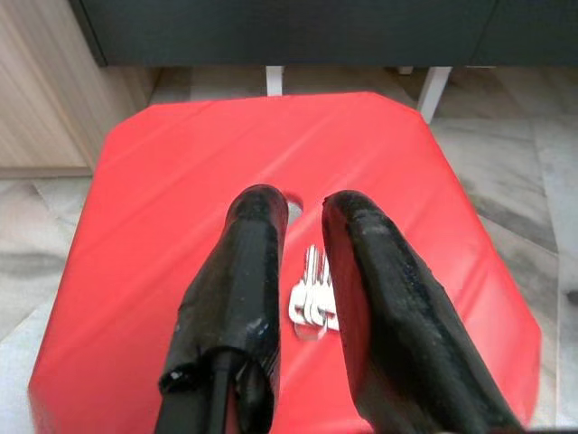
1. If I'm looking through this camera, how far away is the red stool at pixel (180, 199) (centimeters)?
23.6
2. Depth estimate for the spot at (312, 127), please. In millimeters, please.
283
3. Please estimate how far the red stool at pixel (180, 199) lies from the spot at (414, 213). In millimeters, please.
151
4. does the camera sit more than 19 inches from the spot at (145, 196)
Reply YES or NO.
NO
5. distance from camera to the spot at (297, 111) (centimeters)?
29.5
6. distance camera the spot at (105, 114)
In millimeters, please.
788
